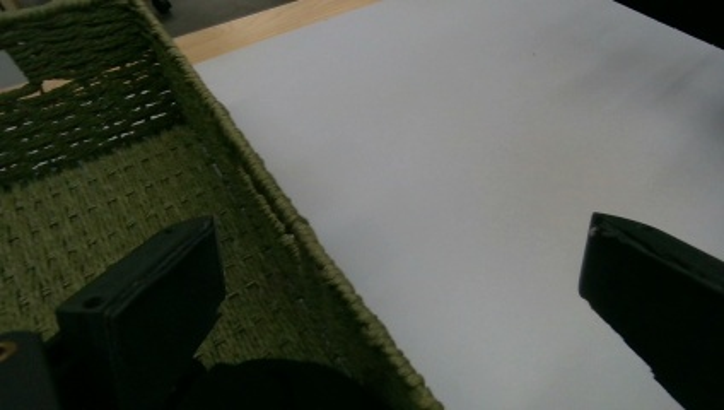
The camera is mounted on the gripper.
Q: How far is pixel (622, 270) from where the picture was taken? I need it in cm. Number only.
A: 7.5
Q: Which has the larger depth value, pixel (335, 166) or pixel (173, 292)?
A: pixel (335, 166)
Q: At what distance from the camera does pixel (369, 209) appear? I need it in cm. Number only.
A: 29.8
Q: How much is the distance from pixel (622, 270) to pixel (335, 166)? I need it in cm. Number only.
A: 26.3
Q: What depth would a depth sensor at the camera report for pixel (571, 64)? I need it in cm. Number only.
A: 44.1
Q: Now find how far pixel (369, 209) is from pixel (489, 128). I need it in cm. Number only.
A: 15.7
